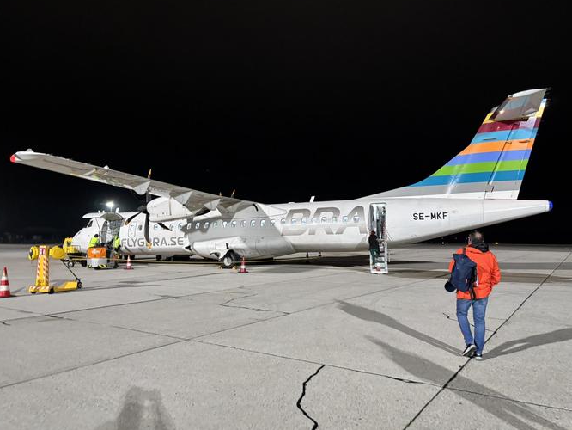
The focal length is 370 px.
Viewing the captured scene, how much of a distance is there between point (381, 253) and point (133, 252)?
1437 centimetres

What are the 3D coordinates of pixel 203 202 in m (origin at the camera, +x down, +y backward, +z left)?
(-0.59, -17.47, 3.91)

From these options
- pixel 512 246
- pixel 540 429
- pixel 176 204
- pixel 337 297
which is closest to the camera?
pixel 540 429

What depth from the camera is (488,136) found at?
45.0ft

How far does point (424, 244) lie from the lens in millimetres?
53534

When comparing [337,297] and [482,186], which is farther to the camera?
[482,186]

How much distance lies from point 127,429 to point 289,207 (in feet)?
49.3

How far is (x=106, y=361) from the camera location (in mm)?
4525

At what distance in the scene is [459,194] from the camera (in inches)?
562

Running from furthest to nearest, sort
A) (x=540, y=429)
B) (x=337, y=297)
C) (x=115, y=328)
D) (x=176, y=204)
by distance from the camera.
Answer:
(x=176, y=204) > (x=337, y=297) > (x=115, y=328) > (x=540, y=429)

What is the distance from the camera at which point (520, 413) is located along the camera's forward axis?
124 inches

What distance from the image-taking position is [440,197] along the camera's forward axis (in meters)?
14.8

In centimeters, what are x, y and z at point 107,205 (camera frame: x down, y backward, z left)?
(-78, -3211, 1557)

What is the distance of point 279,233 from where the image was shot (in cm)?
1728

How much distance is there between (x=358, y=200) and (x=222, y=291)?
8.31m

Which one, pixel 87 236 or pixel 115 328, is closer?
pixel 115 328

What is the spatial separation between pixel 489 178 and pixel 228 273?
10.9 metres

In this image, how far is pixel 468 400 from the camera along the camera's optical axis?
3.41 meters

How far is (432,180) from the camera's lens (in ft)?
50.3

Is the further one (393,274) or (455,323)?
(393,274)

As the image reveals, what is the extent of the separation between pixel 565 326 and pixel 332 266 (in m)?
12.5

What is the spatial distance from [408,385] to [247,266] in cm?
1581

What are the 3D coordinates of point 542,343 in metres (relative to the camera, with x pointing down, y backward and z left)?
(1.84, -5.19, -3.67)
